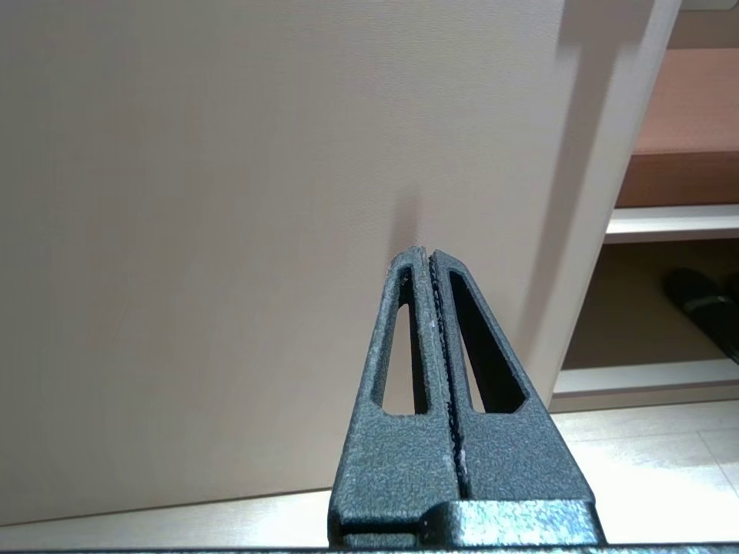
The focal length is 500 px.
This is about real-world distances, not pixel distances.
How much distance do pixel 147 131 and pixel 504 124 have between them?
0.319m

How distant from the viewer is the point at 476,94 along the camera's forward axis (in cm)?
44.5

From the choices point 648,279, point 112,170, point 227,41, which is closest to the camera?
point 227,41

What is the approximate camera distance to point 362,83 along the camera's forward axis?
1.407 ft

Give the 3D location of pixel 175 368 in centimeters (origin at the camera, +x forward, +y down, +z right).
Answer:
(61.8, 11.2, -23.8)

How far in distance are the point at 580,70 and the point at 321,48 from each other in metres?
0.229

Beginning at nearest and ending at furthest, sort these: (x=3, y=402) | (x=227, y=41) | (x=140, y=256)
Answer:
(x=227, y=41), (x=140, y=256), (x=3, y=402)

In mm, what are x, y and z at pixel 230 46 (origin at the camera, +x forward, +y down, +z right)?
(401, -183, -110)

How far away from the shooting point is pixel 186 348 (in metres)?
0.598

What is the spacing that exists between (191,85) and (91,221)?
0.173 meters

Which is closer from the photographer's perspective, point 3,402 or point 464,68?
point 464,68

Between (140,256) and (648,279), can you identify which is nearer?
(140,256)

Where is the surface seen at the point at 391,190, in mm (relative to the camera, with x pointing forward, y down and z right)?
(497, -85, 22)

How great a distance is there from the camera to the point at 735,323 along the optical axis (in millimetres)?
982

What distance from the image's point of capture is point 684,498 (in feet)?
2.697

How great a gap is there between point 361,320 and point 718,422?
777 mm

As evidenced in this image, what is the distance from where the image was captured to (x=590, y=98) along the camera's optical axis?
458 mm

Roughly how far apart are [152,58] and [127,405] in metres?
0.446

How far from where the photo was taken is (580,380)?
3.080 feet

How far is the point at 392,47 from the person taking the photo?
0.414 metres

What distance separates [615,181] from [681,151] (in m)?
0.238

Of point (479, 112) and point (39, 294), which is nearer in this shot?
point (479, 112)

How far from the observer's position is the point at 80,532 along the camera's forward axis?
796 mm
